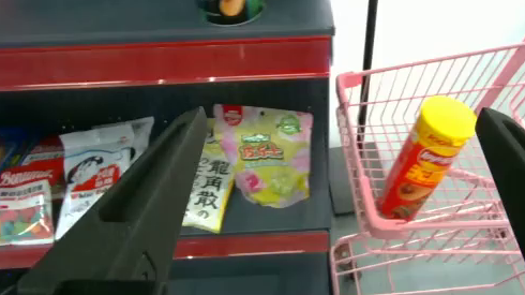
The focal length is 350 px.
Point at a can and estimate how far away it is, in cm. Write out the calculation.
Pixel: (444, 130)
Opposite edges: (401, 149), (447, 171)
Apparent span = sqrt((447 - 401)^2 + (171 - 149)^2) = 51 px
Real span: about 6.4 cm
Distance from the camera = focal length * real span / apparent span = 350 * 6.4 / 51 = 43.9 cm
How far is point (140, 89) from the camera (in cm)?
78.3
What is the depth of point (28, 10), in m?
0.393
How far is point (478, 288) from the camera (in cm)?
107.0
